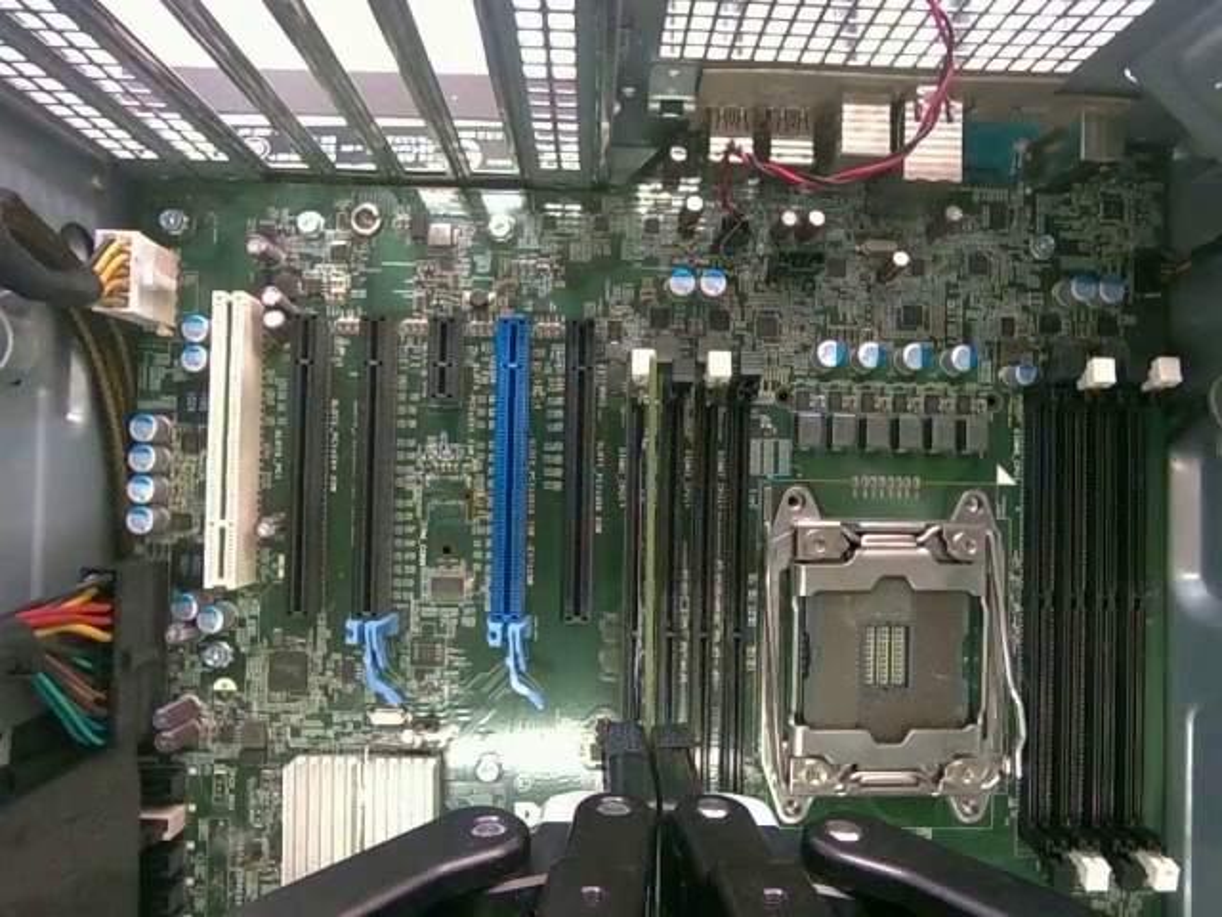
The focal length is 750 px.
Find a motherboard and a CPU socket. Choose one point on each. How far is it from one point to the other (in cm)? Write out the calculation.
Motherboard: pixel (516, 472), depth ≈ 22.6 cm
CPU socket: pixel (888, 688), depth ≈ 23.1 cm
Offset in the image plane ≈ 13.2 cm
Depth offset = 23.1 − 22.6 = 0.5 cm
Straight-line distance = √(offset in the image plane² + depth offset²) = √(13.2² + 0.5²) = 13.2 cm
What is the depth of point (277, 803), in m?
0.228
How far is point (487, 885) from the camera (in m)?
0.085
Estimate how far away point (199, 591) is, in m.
0.225
